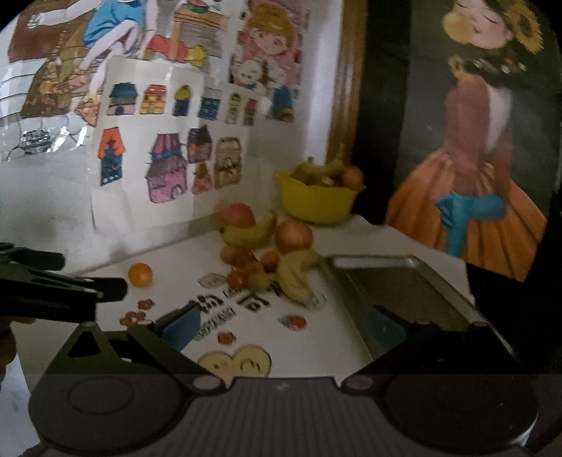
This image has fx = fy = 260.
Q: The bowl at column 316, row 204 and the surface at column 114, row 49: which is further from the camera?
(A) the bowl at column 316, row 204 (B) the surface at column 114, row 49
A: (A)
Q: Which object, the tray at column 397, row 288 or the tangerine at column 139, row 274, has more distance to the camera?
(A) the tray (B) the tangerine
A: (A)
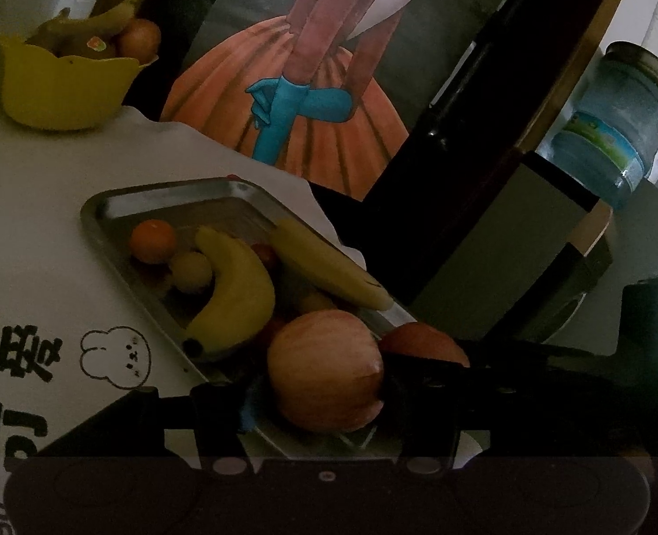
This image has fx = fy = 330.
Q: The pale apple at column 326, row 369 and the surface at column 249, row 121: which is further from the camera?
(A) the pale apple at column 326, row 369 (B) the surface at column 249, row 121
A: (B)
Q: Which object, the small pale fruit at column 190, row 272 or the surface at column 211, row 60, has more distance to the camera?
(A) the surface at column 211, row 60 (B) the small pale fruit at column 190, row 272
A: (A)
